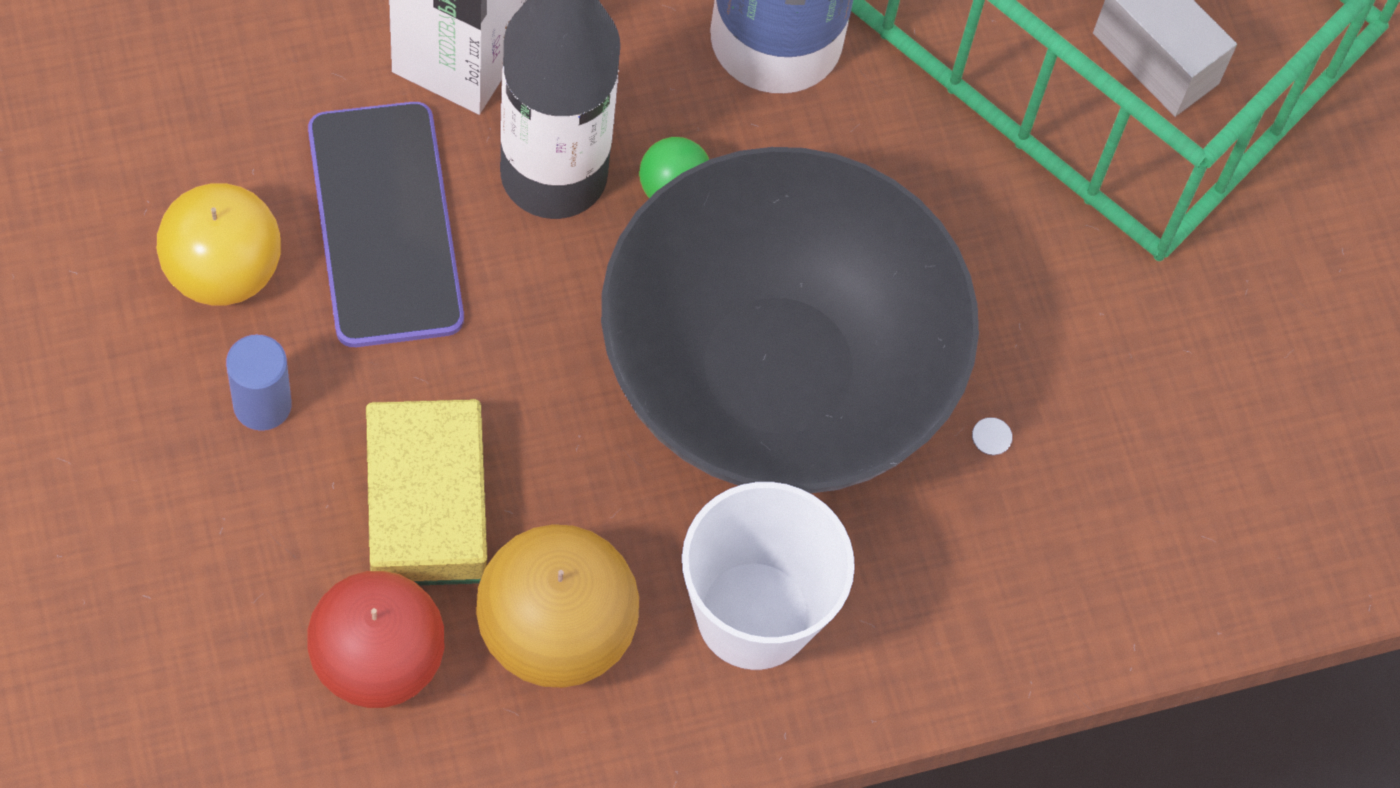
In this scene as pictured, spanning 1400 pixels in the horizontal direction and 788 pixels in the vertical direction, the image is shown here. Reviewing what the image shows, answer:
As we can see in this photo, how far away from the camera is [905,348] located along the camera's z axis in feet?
5.39

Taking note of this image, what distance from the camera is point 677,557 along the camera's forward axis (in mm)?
1604

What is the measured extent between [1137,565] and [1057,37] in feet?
0.93

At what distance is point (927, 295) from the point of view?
163.8cm

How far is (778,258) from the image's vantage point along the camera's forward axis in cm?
166.7

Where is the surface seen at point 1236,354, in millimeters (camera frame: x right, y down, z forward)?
(295, -22, 1676)

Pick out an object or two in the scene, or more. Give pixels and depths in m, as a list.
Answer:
- block (1167,47): 1.700 m
- cup (765,572): 1.599 m

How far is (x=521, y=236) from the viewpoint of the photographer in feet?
5.49

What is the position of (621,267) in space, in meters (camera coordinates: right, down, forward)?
(-0.041, -0.067, 1.608)

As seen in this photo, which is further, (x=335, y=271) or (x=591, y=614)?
(x=335, y=271)

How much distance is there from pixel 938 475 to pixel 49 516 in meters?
0.47

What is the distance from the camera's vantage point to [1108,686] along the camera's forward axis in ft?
5.22

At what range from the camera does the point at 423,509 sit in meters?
1.57

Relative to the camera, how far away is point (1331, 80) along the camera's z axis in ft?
5.71

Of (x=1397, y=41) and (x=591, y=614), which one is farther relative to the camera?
(x=1397, y=41)

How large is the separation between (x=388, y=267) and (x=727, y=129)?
0.21 m

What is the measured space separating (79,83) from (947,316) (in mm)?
499

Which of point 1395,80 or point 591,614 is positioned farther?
point 1395,80
